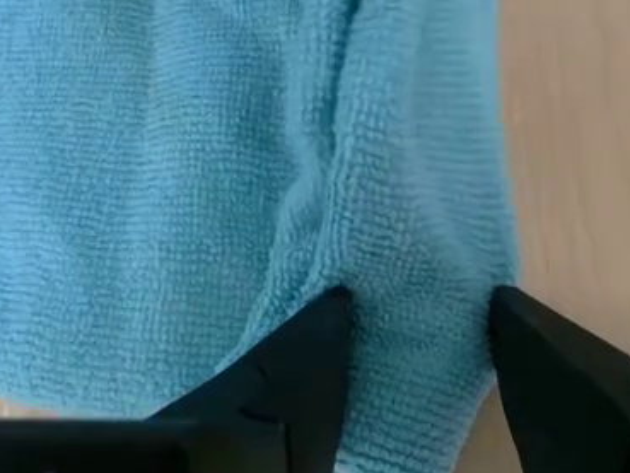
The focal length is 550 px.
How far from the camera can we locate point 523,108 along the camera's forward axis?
10.8cm

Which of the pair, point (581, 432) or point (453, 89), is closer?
point (581, 432)

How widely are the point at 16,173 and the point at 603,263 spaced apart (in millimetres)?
131

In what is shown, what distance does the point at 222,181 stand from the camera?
123mm

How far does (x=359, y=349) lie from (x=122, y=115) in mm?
80

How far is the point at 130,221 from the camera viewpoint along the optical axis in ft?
0.42

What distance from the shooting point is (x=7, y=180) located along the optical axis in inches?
5.38

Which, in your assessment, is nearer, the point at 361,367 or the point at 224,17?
the point at 361,367

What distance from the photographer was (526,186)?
10.5 centimetres

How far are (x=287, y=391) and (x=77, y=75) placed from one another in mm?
108

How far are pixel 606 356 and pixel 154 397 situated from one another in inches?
3.40

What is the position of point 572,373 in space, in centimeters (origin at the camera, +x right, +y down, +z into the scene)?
(3.3, 1.8, 6.8)

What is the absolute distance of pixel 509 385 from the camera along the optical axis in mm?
91

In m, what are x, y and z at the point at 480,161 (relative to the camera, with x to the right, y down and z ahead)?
(0.034, -0.015, 0.111)

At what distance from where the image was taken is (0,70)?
145mm

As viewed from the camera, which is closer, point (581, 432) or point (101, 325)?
point (581, 432)

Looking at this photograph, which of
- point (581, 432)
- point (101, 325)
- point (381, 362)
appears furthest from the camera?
point (101, 325)

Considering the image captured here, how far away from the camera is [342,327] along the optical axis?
0.09 meters

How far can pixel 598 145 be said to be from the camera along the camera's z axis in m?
0.10

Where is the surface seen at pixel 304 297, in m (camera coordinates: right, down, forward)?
(-0.002, 0.012, 0.107)

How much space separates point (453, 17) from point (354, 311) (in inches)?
2.65

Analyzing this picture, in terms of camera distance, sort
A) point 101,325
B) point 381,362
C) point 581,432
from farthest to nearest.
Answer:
point 101,325 → point 381,362 → point 581,432

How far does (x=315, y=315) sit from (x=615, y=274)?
0.185ft
